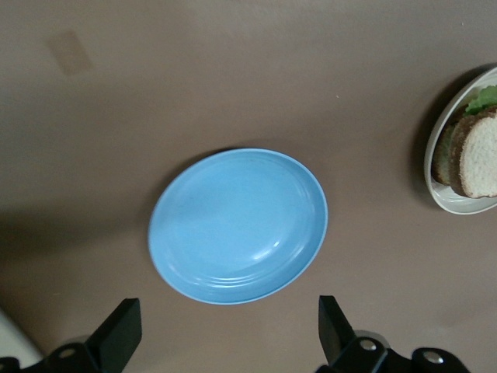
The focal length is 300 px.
Pretend the robot grabs the plate at (238, 224) and brings it to the lettuce leaf at (485, 100). Does the gripper carry it left or right in the frame? right
Is the 0.25 m opening of the gripper wide enough for the plate at (238, 224)? (yes/no) yes
Moving the lettuce leaf at (485, 100) toward the plate at (238, 224): up or down, as seen in the picture? down
